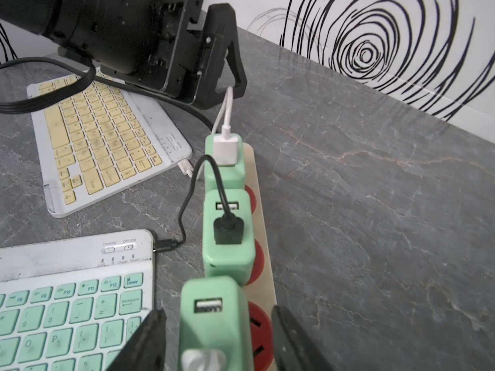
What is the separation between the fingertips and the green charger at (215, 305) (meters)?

0.008

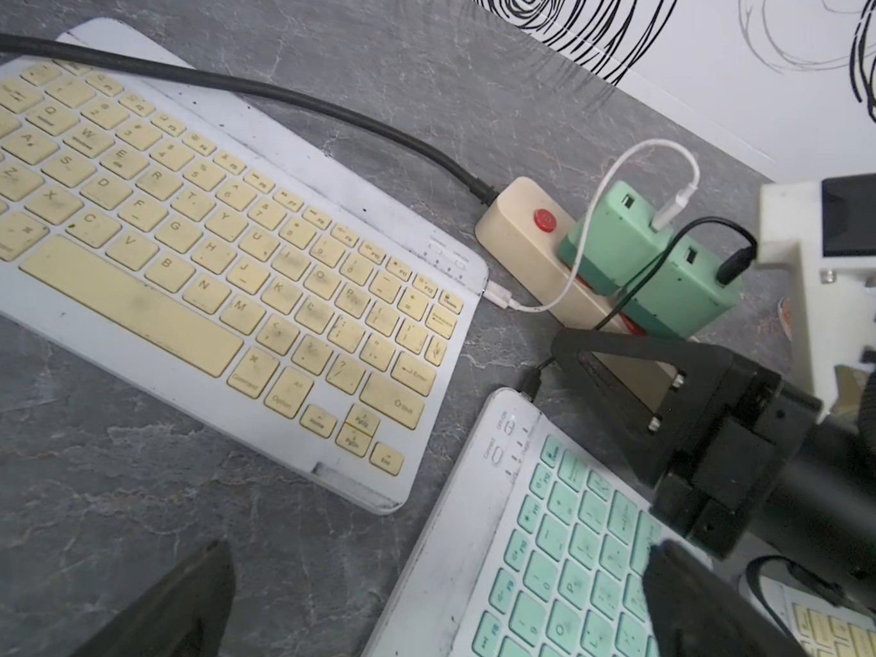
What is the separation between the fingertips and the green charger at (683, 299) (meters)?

0.186

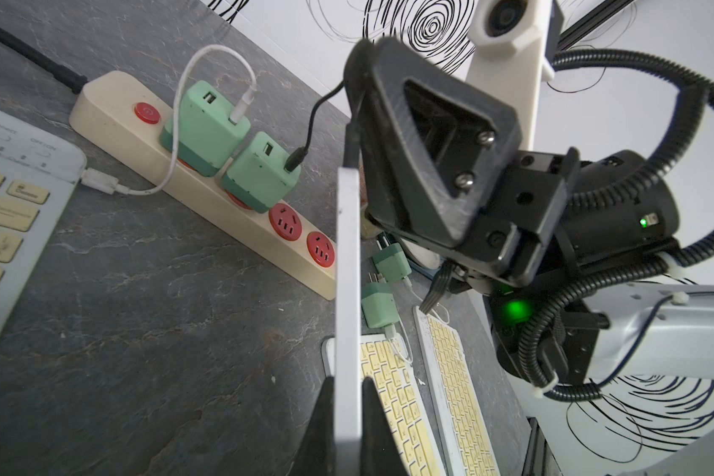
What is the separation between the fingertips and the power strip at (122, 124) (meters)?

0.203

